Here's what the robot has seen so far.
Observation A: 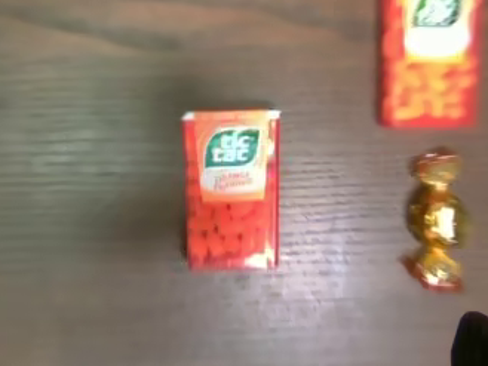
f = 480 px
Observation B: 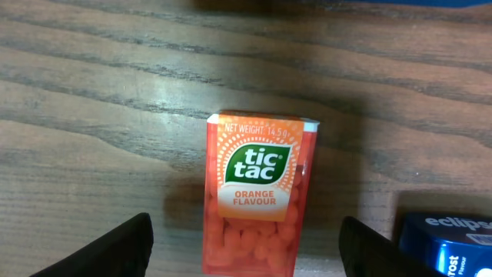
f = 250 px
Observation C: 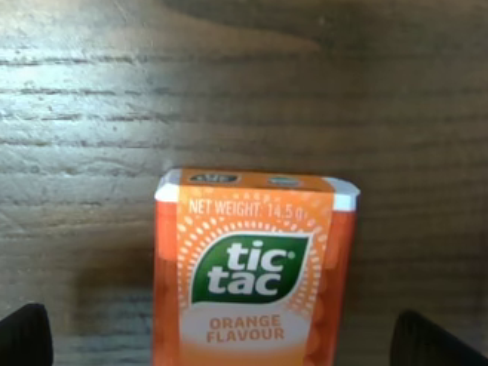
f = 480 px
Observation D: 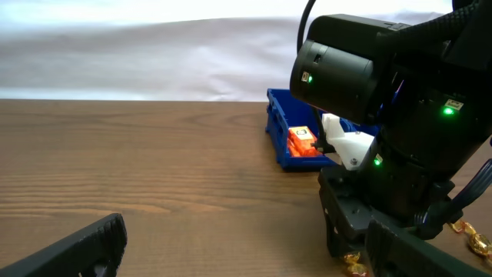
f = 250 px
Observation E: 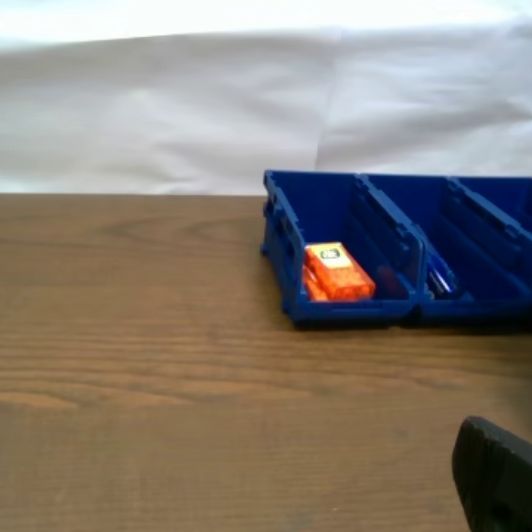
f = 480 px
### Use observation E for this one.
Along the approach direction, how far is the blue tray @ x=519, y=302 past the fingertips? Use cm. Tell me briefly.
28.0 cm from the fingertips.

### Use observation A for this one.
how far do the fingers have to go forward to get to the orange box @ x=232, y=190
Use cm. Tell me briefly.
9.4 cm.

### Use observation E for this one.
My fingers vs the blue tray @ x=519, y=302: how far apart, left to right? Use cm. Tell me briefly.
That's 23.3 cm right.

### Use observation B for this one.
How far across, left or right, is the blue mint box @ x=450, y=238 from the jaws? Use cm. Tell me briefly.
Looks like 7.3 cm right.

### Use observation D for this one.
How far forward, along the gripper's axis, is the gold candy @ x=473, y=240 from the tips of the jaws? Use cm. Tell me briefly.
Close to 15.5 cm.

